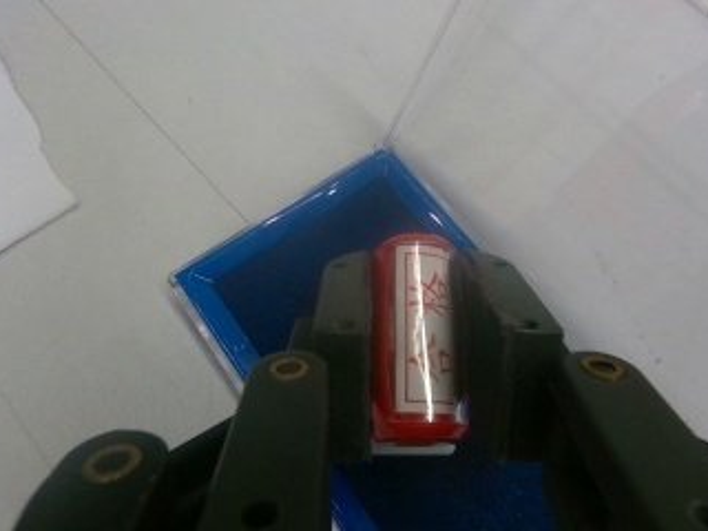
[request] Would you say pixel (474, 344) or pixel (129, 266) is farther from the camera?
(A) pixel (129, 266) (B) pixel (474, 344)
[reply] (A)
[request] Is pixel (516, 485) or is pixel (136, 85) the farther one from the camera?
(A) pixel (136, 85) (B) pixel (516, 485)
[reply] (A)
[request] How far away from the viewer does pixel (65, 286) sit?
(A) 16.3 cm (B) 9.3 cm
[reply] (A)
[request] Depth reading at pixel (571, 94)?
(A) 28.9 cm (B) 20.1 cm
[reply] (B)
[request] distance from camera to pixel (636, 54)?
(A) 5.5 cm (B) 21.2 cm (C) 10.8 cm
[reply] (B)
